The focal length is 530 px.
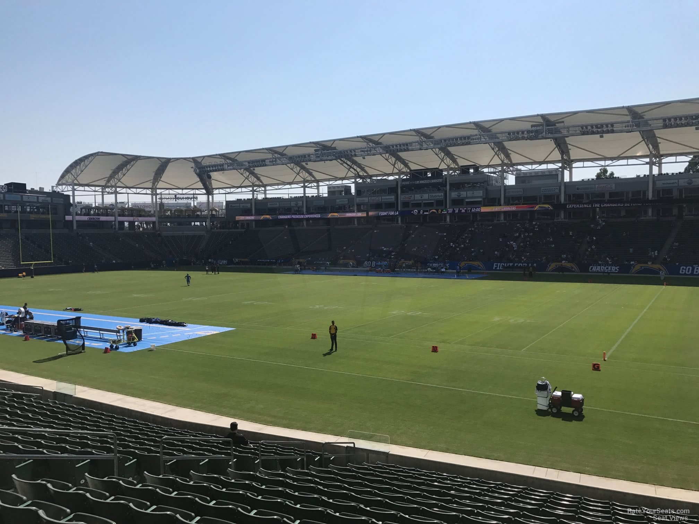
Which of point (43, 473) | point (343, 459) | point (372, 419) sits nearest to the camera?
point (43, 473)

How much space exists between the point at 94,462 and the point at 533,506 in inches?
250

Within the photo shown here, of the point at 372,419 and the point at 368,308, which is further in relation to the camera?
the point at 368,308

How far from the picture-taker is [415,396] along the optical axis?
16297mm

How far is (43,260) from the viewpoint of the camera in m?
72.5

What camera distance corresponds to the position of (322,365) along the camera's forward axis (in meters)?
20.1

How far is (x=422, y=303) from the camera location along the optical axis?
37031 mm

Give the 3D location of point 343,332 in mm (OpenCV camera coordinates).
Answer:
(-291, 3585, 26734)

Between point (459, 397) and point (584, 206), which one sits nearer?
point (459, 397)

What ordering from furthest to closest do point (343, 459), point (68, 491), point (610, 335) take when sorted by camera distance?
point (610, 335)
point (343, 459)
point (68, 491)

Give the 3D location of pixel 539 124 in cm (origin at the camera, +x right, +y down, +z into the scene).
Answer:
(2098, -1513, 5803)

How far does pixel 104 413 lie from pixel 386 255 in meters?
65.2

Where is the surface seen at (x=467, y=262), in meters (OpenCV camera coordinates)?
(15.39, 0.11, 68.56)

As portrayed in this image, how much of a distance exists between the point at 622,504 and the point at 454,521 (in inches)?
177

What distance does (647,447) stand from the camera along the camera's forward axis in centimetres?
1211

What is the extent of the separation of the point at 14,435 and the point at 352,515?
6447 mm

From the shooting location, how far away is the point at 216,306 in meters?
36.7

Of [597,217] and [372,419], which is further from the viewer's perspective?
[597,217]

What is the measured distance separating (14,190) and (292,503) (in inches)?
3513

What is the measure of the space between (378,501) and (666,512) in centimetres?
508

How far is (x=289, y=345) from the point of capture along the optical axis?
23.9 meters

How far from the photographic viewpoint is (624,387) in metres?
16.9

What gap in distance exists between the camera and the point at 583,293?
4138 cm
